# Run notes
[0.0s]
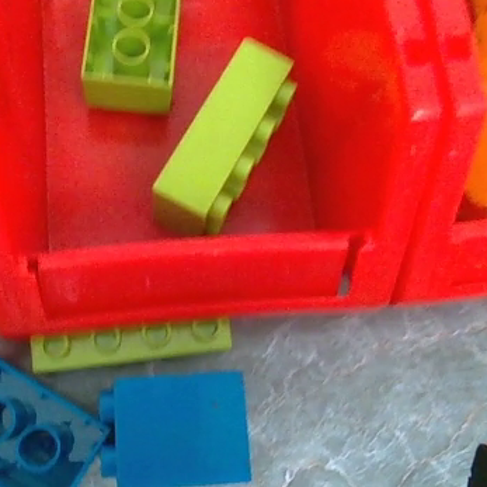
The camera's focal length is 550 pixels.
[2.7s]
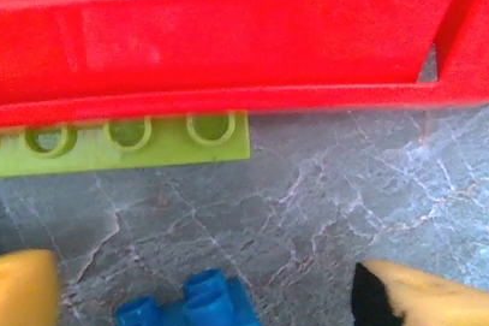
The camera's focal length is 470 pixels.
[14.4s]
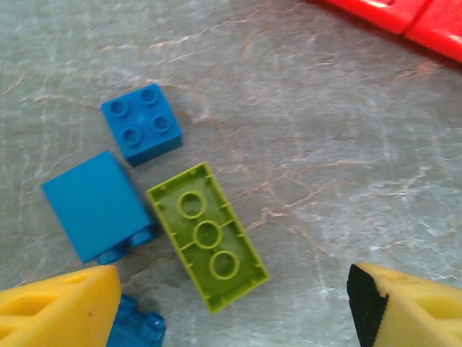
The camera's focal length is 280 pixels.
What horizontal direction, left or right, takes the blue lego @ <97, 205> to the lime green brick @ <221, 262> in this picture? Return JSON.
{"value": "right"}
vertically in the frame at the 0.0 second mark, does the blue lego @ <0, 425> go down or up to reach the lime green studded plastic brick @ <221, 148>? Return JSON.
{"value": "up"}
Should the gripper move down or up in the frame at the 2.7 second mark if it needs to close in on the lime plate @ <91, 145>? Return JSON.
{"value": "up"}
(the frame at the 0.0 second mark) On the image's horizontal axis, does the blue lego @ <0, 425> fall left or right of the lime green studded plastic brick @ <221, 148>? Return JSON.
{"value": "left"}
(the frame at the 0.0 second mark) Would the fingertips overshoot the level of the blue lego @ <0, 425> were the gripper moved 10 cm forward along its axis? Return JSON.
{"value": true}
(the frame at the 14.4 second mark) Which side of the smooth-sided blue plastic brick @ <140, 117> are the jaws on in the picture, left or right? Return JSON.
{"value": "right"}
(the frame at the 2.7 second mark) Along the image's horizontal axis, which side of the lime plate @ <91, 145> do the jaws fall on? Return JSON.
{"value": "right"}
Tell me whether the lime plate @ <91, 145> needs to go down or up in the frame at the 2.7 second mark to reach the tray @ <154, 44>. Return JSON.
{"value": "up"}
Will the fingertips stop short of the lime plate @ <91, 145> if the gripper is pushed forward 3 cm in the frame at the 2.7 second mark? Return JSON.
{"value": false}
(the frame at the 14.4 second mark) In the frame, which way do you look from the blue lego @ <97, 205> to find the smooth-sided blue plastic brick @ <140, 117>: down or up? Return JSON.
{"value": "up"}
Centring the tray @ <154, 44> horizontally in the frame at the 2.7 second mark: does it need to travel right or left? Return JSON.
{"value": "right"}
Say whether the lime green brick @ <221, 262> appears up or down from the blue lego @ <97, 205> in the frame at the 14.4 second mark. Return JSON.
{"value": "down"}
